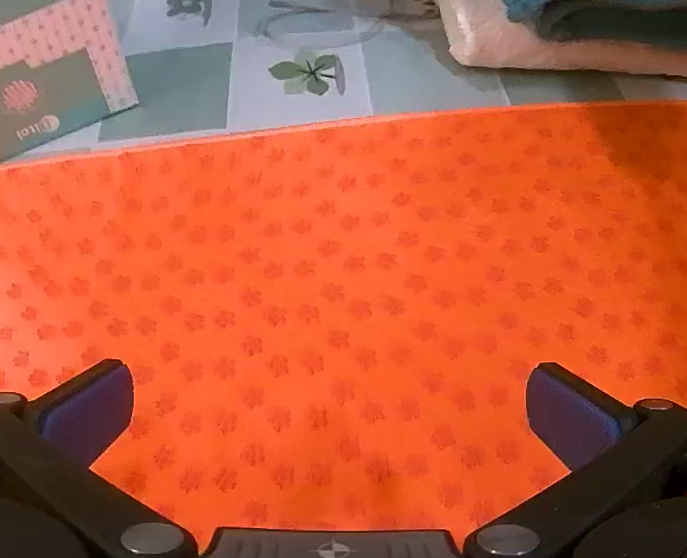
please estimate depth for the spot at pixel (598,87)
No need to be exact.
41 centimeters
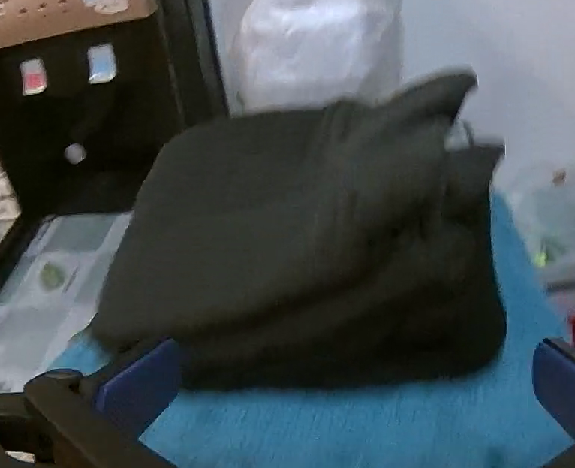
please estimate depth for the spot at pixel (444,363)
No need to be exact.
26 centimeters
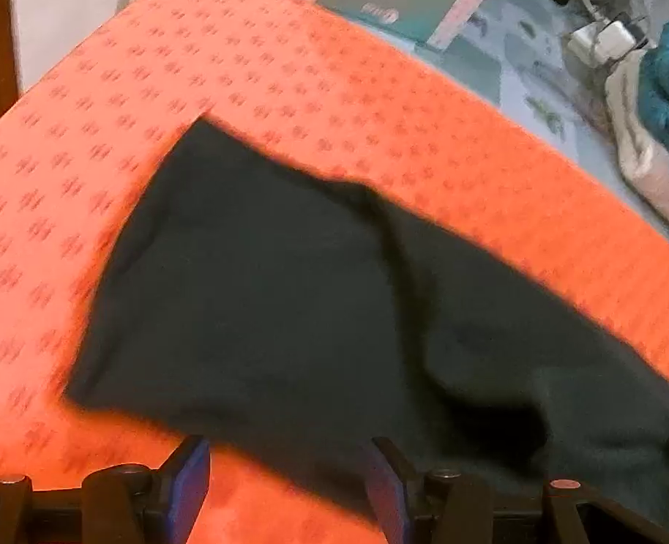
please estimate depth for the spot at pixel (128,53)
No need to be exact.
31 centimeters
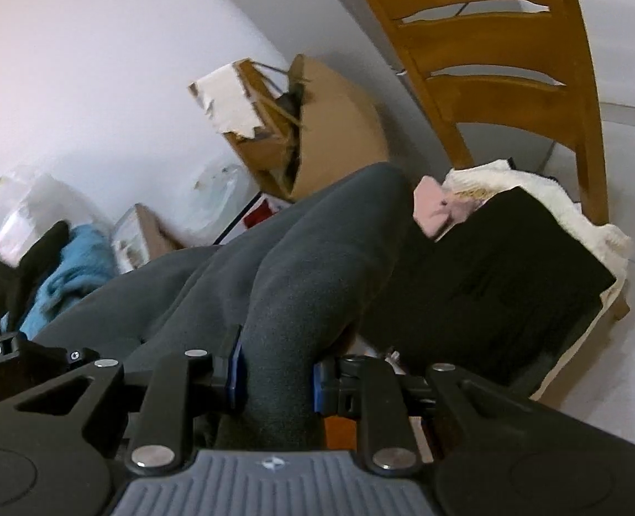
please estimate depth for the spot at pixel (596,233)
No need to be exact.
54 centimeters
